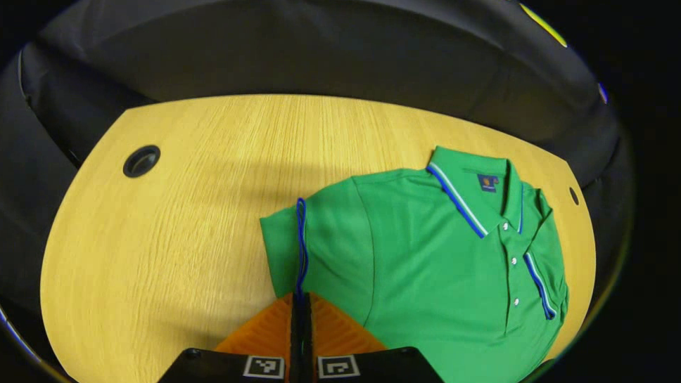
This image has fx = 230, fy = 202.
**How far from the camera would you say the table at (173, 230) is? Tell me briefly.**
Depth: 0.151 metres.

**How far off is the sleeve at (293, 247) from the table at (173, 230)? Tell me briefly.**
Roughly 0.108 metres in a straight line.

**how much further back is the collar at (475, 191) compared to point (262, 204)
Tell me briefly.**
Roughly 0.043 metres.

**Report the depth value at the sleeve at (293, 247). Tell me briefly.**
Around 0.163 metres.

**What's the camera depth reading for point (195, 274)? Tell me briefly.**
Looks like 0.134 metres.

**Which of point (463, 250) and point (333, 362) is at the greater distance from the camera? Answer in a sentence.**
Point (463, 250) lies farther out.

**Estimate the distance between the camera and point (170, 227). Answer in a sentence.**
The depth is 0.152 metres.

